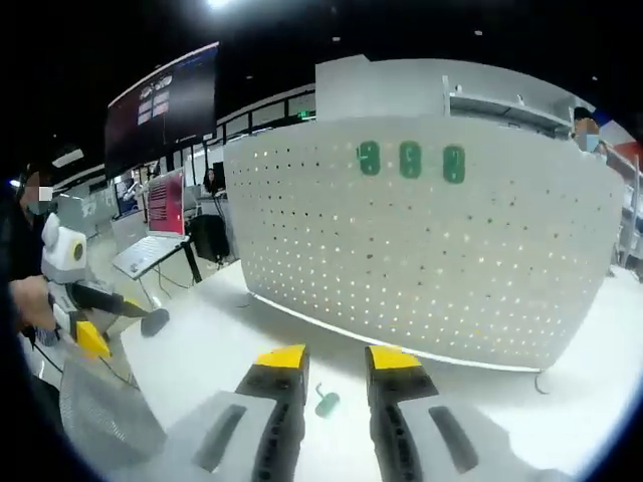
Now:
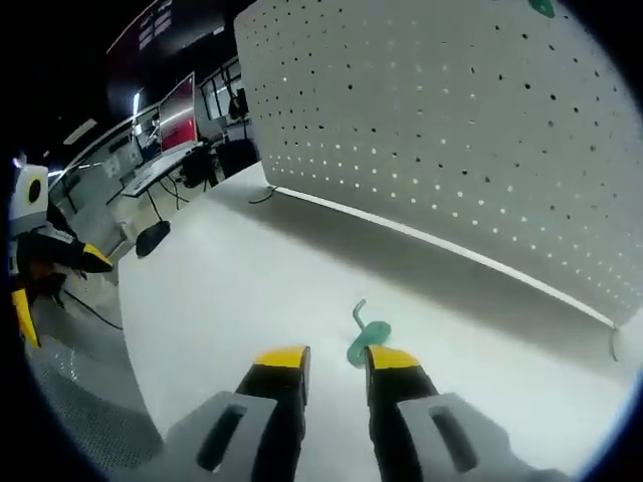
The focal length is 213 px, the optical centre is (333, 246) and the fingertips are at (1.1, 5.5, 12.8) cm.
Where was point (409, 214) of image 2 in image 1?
[358, 324]
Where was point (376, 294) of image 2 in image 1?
[330, 379]
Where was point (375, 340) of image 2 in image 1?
[331, 404]
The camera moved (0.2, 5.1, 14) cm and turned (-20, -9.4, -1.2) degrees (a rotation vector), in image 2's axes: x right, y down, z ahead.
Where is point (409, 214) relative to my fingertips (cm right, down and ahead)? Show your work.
Match in image 1: (358, 324)
Lens distortion: too large to triangulate
Depth: about 24.7 cm
Right of the camera: about 9.2 cm
Down from the camera: about -4.0 cm
Offset = (right, down, depth) - fingertips = (9.2, -4.0, 24.7) - (1.1, 5.5, 12.8) = (8.1, -9.5, 11.9) cm
If I closed now, would that point be between the fingertips? no
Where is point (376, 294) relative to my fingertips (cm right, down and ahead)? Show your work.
Match in image 1: (330, 379)
Lens distortion: too large to triangulate
Depth: about 20.5 cm
Right of the camera: about 4.3 cm
Down from the camera: about 4.7 cm
Offset = (right, down, depth) - fingertips = (4.3, 4.7, 20.5) - (1.1, 5.5, 12.8) = (3.2, -0.8, 7.7) cm
If I closed now, would that point be between the fingertips? no
